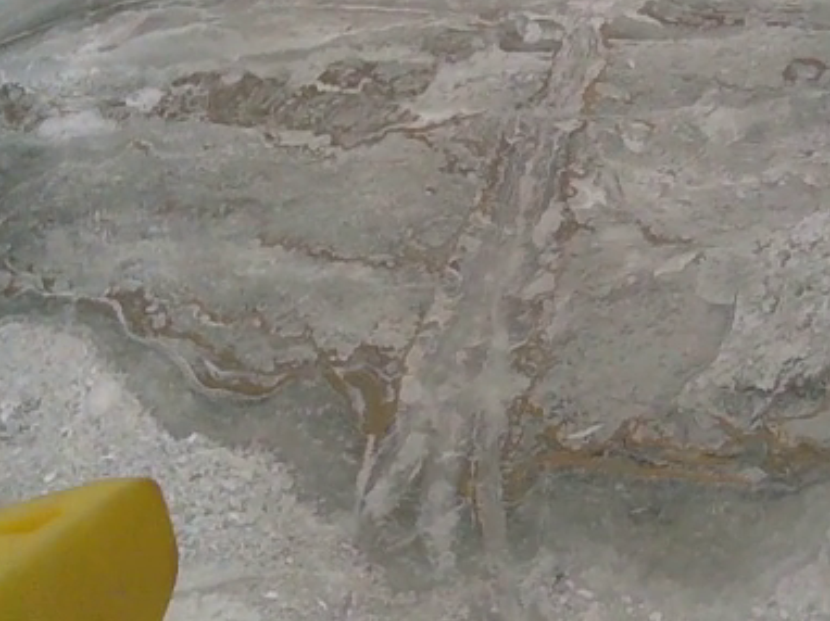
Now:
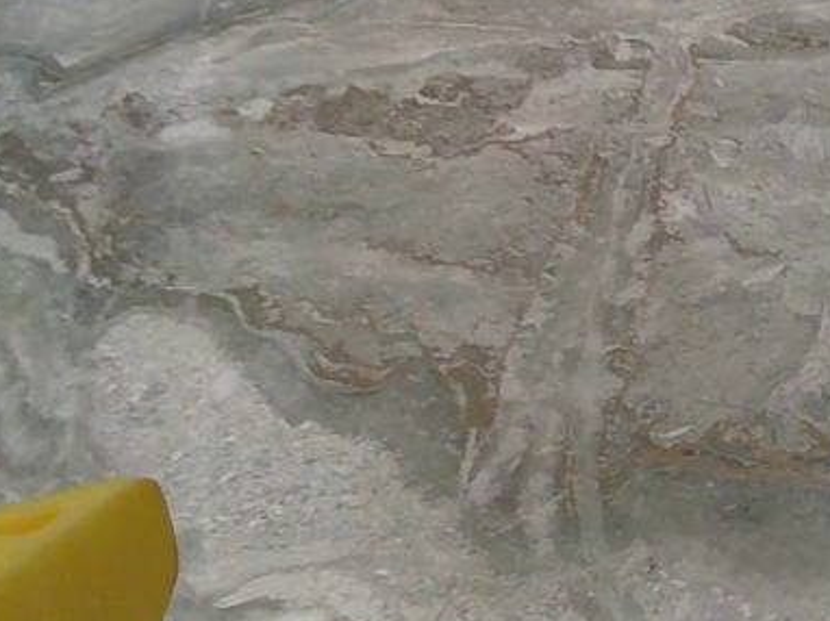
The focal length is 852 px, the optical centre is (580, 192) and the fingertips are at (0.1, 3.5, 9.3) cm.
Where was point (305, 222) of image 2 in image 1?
[195, 219]
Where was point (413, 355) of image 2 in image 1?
[309, 358]
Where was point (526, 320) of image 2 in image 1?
[429, 318]
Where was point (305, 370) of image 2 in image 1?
[192, 378]
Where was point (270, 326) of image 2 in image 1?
[155, 333]
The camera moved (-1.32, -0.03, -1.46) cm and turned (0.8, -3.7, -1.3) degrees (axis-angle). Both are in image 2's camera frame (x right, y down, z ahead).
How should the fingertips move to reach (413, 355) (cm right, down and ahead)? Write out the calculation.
Match in image 1: (309, 358)
Lens distortion: small
Corrected for the turn = (309, 358) rotated by (-0.8, 3.7, 1.3) degrees = (364, 362)
Shift in x = 364 - 413 = -49 px
Pixels from centre = 364 - 580 = -216 px
Depth = (focal length * move right - pixels from centre * move ahead) / shift = (852 * (-1.32) - (-216) * (-1.46)) / (-49) = (-1124.64 - 315.36) / (-49) = -1440 / (-49) = 29.4 cm
Right of the camera = (x - centre x) * depth / focal length = (413 - 580) * 29.4 / 852 = -5.8 cm
Down from the camera = (y - centre y) * depth / focal length = (355 - 192) * 29.4 / 852 = 5.6 cm
Offset = (right, down, depth) - fingertips = (-5.8, 5.6, 29.4) - (0.1, 3.5, 9.3) = (-5.9, 2.1, 20.1) cm
Between the fingers? no
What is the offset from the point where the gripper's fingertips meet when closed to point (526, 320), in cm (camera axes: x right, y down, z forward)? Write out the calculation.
Match in image 1: (429, 318)
Lens distortion: small
Corrected for the turn = (429, 318) rotated by (-0.8, 3.7, 1.3) degrees = (482, 326)
Shift in x = 482 - 526 = -44 px
Pixels from centre = 482 - 580 = -98 px
Depth = (focal length * move right - pixels from centre * move ahead) / shift = (852 * (-1.32) - (-98) * (-1.46)) / (-44) = (-1124.64 - 143.08) / (-44) = -1267.72 / (-44) = 28.8 cm
Right of the camera = (x - centre x) * depth / focal length = (526 - 580) * 28.8 / 852 = -1.8 cm
Down from the camera = (y - centre y) * depth / focal length = (320 - 192) * 28.8 / 852 = 4.3 cm
Offset = (right, down, depth) - fingertips = (-1.8, 4.3, 28.8) - (0.1, 3.5, 9.3) = (-1.9, 0.8, 19.5) cm
Between the fingers? no
